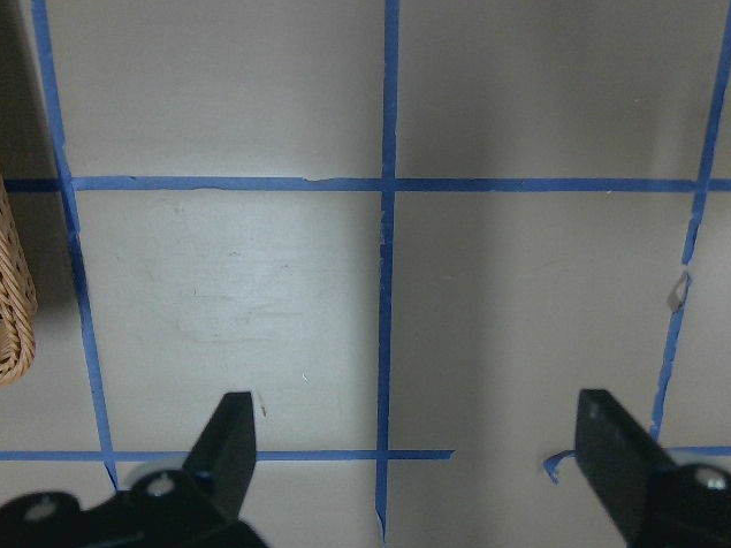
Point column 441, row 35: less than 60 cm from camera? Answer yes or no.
Yes.
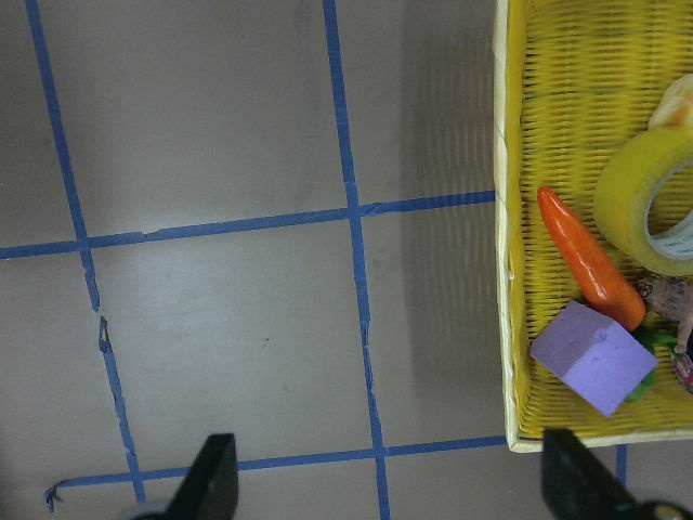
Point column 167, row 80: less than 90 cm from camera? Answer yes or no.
Yes.
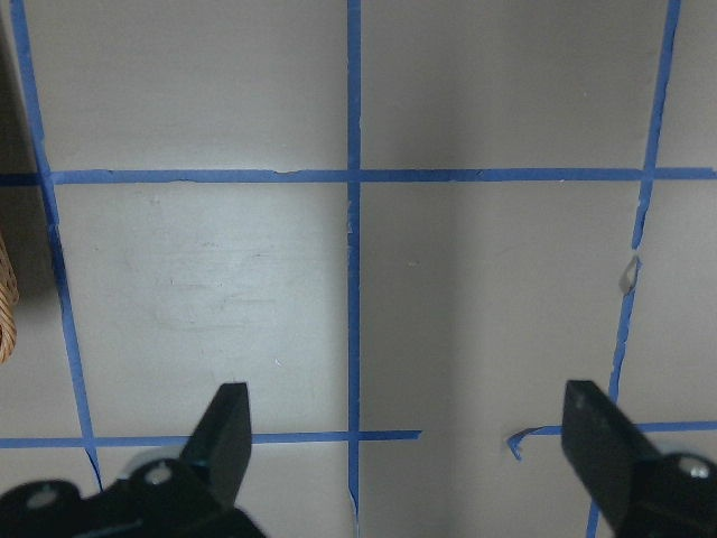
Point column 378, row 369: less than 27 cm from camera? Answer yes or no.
No.
